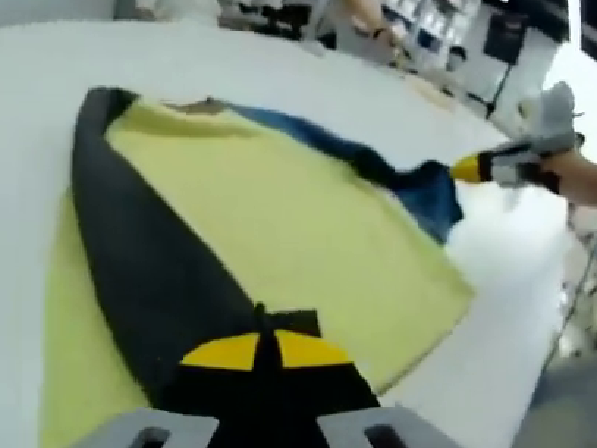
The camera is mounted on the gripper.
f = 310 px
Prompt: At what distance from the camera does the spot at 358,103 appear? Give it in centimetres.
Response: approximately 69.7 centimetres

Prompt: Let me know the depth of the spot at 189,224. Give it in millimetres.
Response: approximately 234 millimetres

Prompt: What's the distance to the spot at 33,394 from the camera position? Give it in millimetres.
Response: approximately 102 millimetres

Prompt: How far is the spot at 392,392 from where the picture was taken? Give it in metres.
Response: approximately 0.193 metres

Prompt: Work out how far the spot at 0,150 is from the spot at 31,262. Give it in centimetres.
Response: approximately 15.9 centimetres

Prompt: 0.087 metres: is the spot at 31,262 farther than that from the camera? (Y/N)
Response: Y

